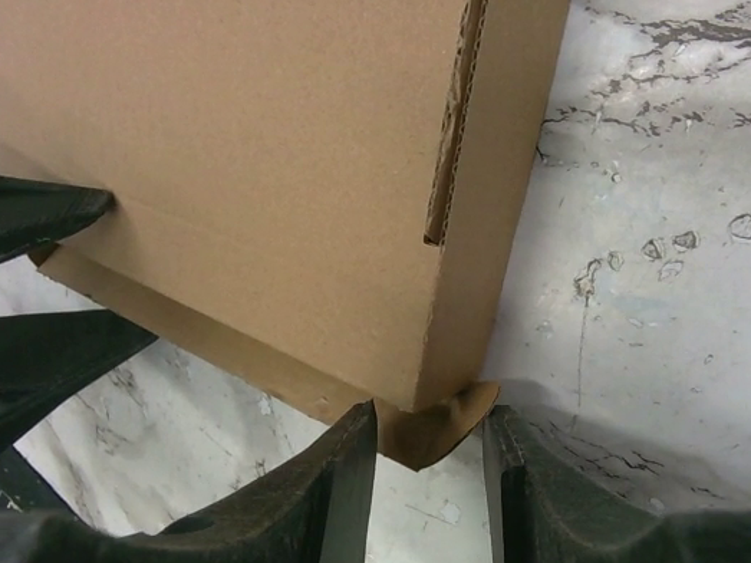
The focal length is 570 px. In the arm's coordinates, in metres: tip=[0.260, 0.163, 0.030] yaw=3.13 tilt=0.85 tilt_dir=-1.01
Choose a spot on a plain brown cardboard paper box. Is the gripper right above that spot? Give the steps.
Plain brown cardboard paper box: pixel (313, 161)
Where the gripper would land: (429, 413)
Offset right in the picture ≈ -0.018 m
Offset up in the picture ≈ 0.063 m
Picture right, in the arm's axes = (cos(yaw), sin(yaw)) = (cos(3.13), sin(3.13)) = (-1.000, 0.012)
Picture up, in the arm's axes = (-sin(yaw), cos(yaw)) = (-0.012, -1.000)
Move = offset right × picture right + offset up × picture up = -0.018 × (-1.000, 0.012) + 0.063 × (-0.012, -1.000) = (0.017, -0.063) m
Goal = tip + move = (0.260, 0.163) + (0.017, -0.063) = (0.277, 0.100) m
Distance to move = √(0.017² + (-0.063)²) = 0.065 m
Lined up (within 0.02 m)? 0.065 ≥ 0.02, so no
